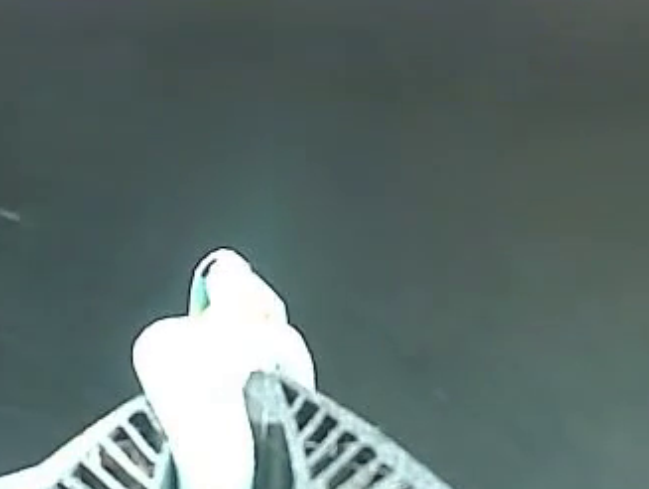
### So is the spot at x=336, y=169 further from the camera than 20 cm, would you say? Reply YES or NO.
YES.

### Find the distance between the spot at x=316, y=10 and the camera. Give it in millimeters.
I'd estimate 511 mm.

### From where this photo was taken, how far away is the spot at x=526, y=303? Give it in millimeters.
I'd say 421 mm.

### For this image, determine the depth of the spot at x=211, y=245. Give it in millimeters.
Roughly 423 mm.

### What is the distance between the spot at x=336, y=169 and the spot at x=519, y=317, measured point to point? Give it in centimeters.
That's roughly 11.5 cm.

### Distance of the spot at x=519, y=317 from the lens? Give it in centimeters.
Looks like 41.7 cm.

